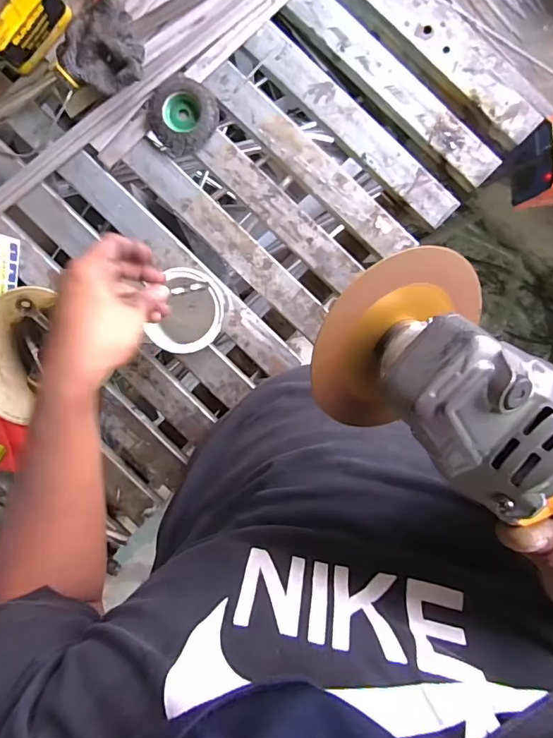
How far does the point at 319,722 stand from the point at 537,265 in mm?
1495

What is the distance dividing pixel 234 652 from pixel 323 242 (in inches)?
20.52

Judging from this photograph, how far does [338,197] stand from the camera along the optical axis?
24.74 inches

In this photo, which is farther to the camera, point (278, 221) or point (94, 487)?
point (278, 221)

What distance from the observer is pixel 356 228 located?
63.9 centimetres

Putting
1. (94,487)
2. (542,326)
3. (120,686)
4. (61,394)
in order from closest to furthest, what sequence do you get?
1. (120,686)
2. (61,394)
3. (94,487)
4. (542,326)

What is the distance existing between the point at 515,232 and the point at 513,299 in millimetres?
219

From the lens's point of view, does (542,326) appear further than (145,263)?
Yes

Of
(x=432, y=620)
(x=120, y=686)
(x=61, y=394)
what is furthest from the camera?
(x=61, y=394)

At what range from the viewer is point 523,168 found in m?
0.993

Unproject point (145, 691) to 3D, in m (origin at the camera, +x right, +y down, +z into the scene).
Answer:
(-0.062, 0.150, 0.223)

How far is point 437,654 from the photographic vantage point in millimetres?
249

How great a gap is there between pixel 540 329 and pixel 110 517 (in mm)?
1367

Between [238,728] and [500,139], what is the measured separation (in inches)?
28.33

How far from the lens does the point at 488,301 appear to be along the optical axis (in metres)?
1.525

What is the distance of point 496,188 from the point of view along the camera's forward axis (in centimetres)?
127.6

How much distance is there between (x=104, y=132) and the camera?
2.011ft

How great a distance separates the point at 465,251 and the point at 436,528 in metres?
1.363

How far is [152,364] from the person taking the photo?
66.9 centimetres

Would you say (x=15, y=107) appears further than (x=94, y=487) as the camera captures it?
Yes

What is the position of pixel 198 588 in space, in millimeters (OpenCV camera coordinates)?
(-46, 127, 277)

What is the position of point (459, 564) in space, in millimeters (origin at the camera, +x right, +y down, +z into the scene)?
(112, 119, 300)

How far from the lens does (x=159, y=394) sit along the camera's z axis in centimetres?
67.6
